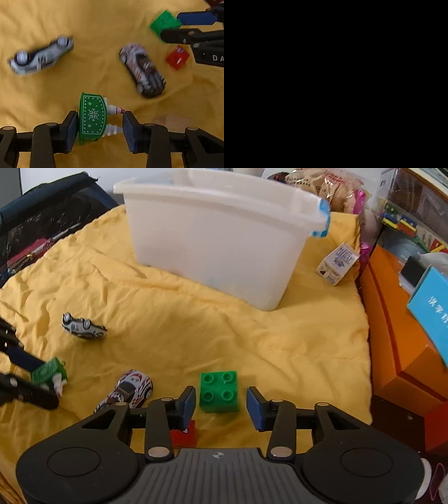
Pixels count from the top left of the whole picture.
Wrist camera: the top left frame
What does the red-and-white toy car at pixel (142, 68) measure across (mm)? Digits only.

27

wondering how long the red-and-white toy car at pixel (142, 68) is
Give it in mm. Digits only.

64

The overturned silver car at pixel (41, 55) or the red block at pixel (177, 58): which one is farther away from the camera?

red block

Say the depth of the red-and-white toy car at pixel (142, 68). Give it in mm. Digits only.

198

